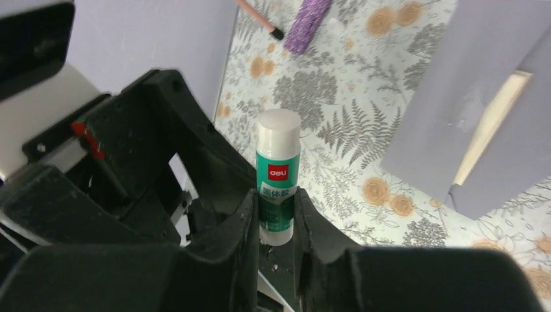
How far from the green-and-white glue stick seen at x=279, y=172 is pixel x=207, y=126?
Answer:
Straight line: 2.8 in.
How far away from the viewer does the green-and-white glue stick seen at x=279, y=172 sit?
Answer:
Roughly 4.7 in.
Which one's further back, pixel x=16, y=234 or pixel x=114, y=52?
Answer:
Pixel x=114, y=52 is farther.
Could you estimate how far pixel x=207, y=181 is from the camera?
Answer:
Maybe 7.2 in.
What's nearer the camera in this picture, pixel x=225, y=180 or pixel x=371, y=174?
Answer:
Pixel x=225, y=180, it seems.
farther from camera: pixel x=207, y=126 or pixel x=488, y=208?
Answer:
I'd go with pixel x=488, y=208.
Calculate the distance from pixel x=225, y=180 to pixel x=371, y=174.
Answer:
Close to 11.0 in.
